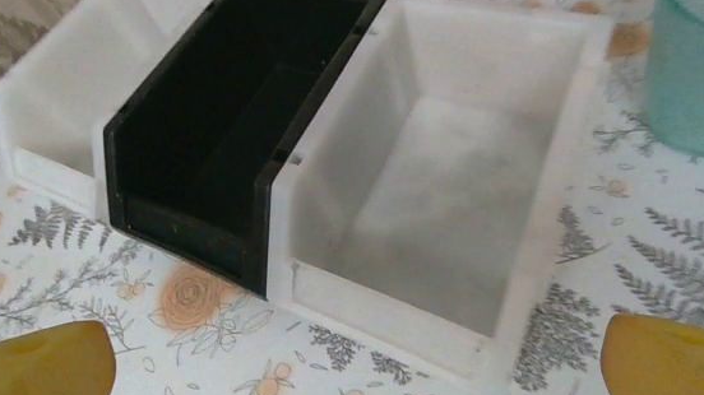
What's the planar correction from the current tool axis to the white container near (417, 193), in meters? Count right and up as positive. (+0.04, -0.08)
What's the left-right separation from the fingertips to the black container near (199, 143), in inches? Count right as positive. -4
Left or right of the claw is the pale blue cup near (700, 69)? right
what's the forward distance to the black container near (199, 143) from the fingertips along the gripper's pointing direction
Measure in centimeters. 24
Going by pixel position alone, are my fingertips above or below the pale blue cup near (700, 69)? Below.
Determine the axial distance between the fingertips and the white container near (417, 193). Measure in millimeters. 191
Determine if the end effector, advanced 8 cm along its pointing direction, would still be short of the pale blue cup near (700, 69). Yes.
